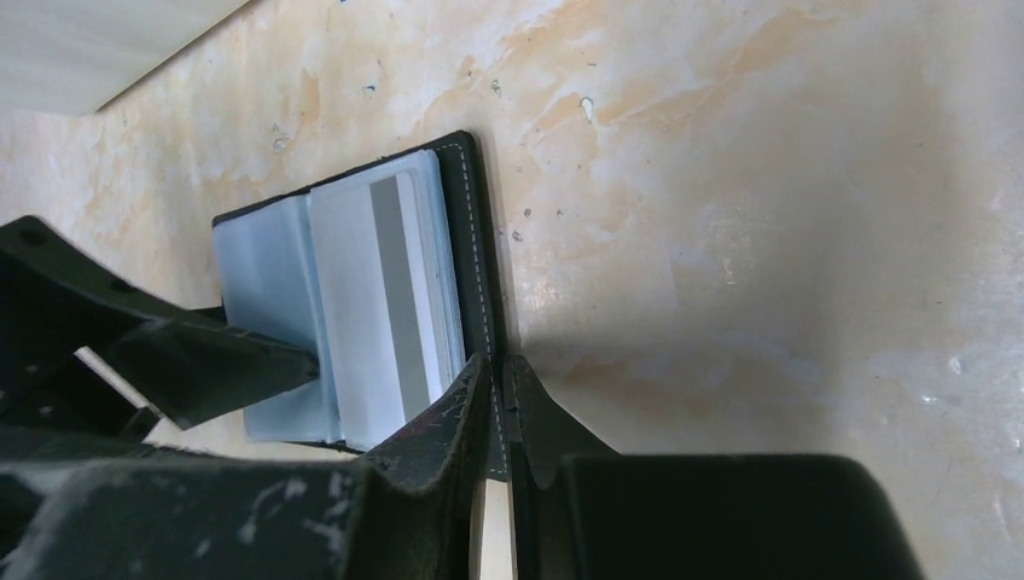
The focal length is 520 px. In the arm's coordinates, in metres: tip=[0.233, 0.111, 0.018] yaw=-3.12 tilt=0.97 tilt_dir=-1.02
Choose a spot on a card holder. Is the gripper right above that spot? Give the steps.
Card holder: at (469, 230)
Going straight down, the gripper lands at: (514, 360)
Offset right in the image: about -0.011 m
Offset up in the image: about 0.038 m
Image right, in the arm's axes = (cos(yaw), sin(yaw)) = (cos(-3.12), sin(-3.12)) = (-1.000, -0.022)
Image up, in the arm's axes = (-sin(yaw), cos(yaw)) = (0.022, -1.000)
Move = offset right * image right + offset up * image up = -0.011 * (-1.000, -0.022) + 0.038 * (0.022, -1.000) = (0.012, -0.038) m
Target = tip + move = (0.233, 0.111) + (0.012, -0.038) = (0.245, 0.073) m
Length of the move = sqrt(0.012^2 + (-0.038)^2) = 0.040 m
Lined up (within 0.02 m)? 0.040 >= 0.02, so no
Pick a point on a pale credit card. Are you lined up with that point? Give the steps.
Pale credit card: at (389, 296)
Going straight down, the gripper lands at: (514, 360)
Offset right in the image: about -0.041 m
Offset up in the image: about 0.018 m
Image right, in the arm's axes = (cos(yaw), sin(yaw)) = (cos(-3.12), sin(-3.12)) = (-1.000, -0.022)
Image up, in the arm's axes = (-sin(yaw), cos(yaw)) = (0.022, -1.000)
Move = offset right * image right + offset up * image up = -0.041 * (-1.000, -0.022) + 0.018 * (0.022, -1.000) = (0.041, -0.017) m
Target = tip + move = (0.233, 0.111) + (0.041, -0.017) = (0.274, 0.094) m
Length of the move = sqrt(0.041^2 + (-0.017)^2) = 0.044 m
Lined up (within 0.02 m)? 0.044 >= 0.02, so no
